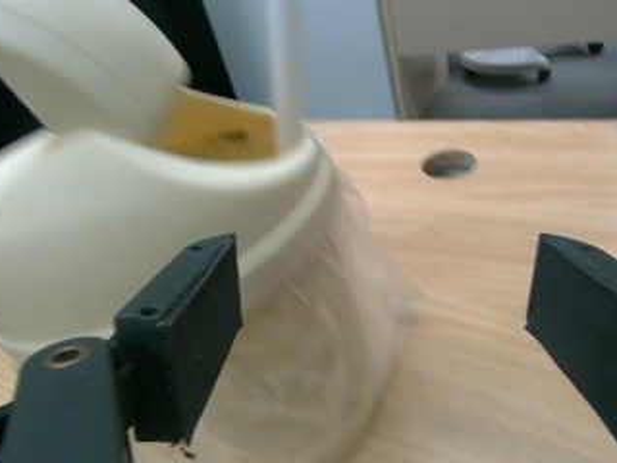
Query: From the camera's point of view, which is nearer: the bin at (134, 240) or the spot at (517, 325)?
Result: The bin at (134, 240).
Query: Give me the depth of the spot at (405, 236).
Result: 315mm.
Query: Could you estimate how far the spot at (230, 373) is from the camera?
Result: 131mm.
Query: Kindly provide the distance between the spot at (297, 315) and the bin at (134, 240).
Result: 54mm.
Query: Say how far the spot at (405, 236) is from the spot at (456, 423).
Result: 146mm.
